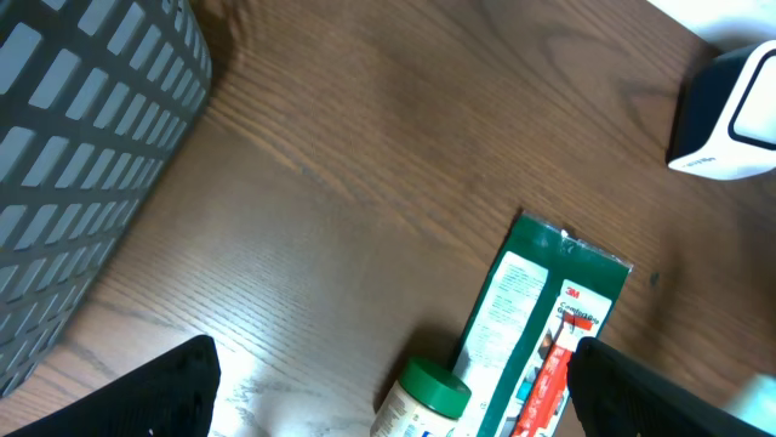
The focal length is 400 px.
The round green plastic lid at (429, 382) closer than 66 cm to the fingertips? Yes
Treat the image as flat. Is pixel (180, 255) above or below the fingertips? Above
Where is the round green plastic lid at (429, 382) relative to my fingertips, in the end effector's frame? 3.5 cm right, 20.6 cm down and 17.3 cm forward
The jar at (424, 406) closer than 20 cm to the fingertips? No
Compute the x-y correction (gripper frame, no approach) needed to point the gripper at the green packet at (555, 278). 17.1 cm right and 16.2 cm down
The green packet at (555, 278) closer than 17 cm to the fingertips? No
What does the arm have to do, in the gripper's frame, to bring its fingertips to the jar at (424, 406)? 3.0 cm right, 22.2 cm down and 16.3 cm forward
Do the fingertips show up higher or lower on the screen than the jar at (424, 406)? Higher
